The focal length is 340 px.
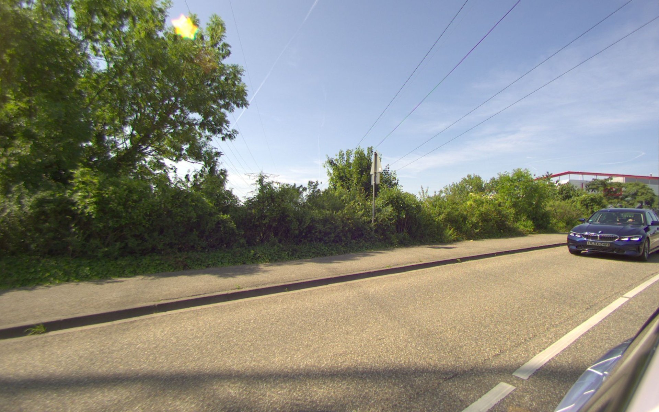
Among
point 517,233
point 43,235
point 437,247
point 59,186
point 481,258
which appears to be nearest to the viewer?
point 43,235

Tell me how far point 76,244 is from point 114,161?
3.86 m

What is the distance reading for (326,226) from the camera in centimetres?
978

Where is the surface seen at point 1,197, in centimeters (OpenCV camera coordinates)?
(-603, -8, 634)

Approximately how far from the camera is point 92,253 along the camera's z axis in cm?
661

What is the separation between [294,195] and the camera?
375 inches

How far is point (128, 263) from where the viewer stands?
6.56 meters

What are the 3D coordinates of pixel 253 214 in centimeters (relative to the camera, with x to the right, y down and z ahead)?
(-184, 30, 870)

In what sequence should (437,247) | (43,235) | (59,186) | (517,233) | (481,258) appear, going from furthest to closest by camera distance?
(517,233) → (437,247) → (481,258) → (59,186) → (43,235)

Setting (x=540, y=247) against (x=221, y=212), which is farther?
(x=540, y=247)

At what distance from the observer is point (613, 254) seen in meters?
10.4

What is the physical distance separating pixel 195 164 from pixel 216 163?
83cm

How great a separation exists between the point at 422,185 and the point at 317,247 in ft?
24.3

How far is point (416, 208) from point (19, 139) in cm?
1088

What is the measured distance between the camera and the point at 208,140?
43.2ft

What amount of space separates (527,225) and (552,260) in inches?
381

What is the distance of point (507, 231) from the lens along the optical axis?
16254 millimetres

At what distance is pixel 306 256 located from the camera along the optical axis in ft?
28.2

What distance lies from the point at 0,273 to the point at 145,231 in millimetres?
2260

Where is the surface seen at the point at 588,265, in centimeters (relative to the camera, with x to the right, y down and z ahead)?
(650, 151, 841)

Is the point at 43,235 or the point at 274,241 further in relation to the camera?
the point at 274,241

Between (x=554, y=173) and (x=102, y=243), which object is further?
(x=554, y=173)

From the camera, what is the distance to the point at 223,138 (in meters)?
12.9
